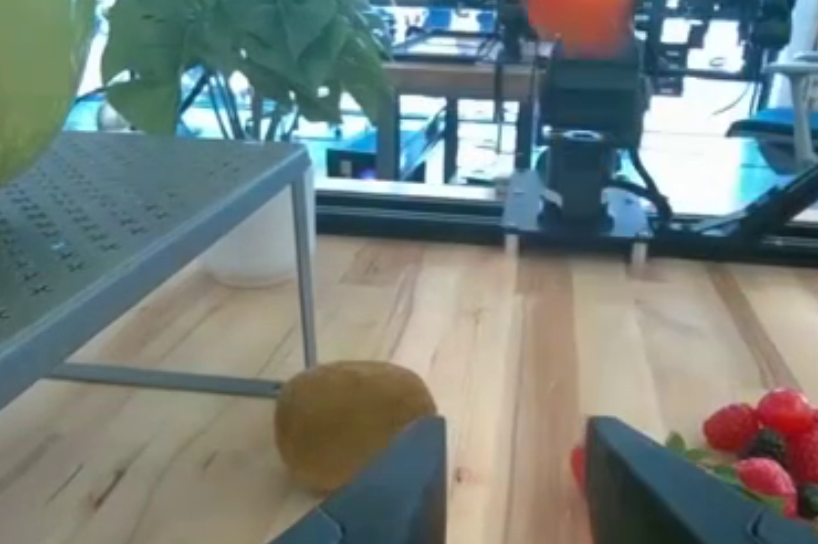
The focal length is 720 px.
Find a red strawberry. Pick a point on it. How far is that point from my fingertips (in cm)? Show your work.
Where the fingertips would meet: pixel (529, 447), depth ≈ 11.0 cm
Red strawberry: pixel (730, 427), depth ≈ 35.1 cm
Ahead = object depth - fingertip depth = 35.1 - 11.0 = 24.1 cm
Right of the fingertips ≈ 12.1 cm
Down from the fingertips ≈ 3.3 cm
Straight-line distance = √(ahead² + right² + down²) = √(24.1² + 12.1² + 3.3²) = 27.2 cm
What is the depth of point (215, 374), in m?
0.410
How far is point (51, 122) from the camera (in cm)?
21.2
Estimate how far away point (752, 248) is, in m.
0.600
